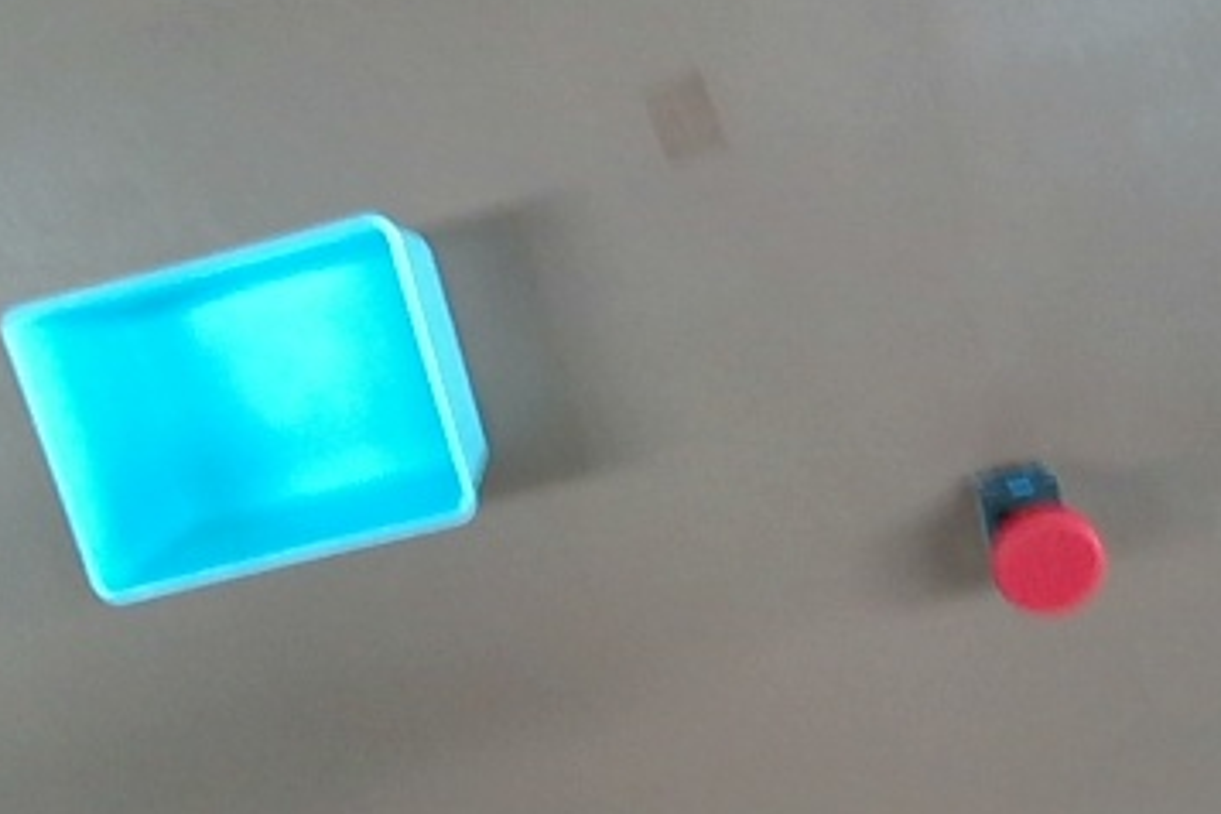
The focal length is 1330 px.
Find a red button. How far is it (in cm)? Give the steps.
Position in the image: (1051, 555)
Opposite edges: (995, 578), (1102, 542)
Apparent span = sqrt((1102 - 995)^2 + (578 - 542)^2) = 113 px
True span ≈ 3.9 cm
Depth = focal length * true span / apparent span = 1330 * 3.9 / 113 = 45.9 cm
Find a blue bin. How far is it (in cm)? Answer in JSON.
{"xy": [258, 405], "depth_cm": 53.4}
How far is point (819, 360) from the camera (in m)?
0.522
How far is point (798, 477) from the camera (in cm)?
53.2
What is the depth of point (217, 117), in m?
0.510
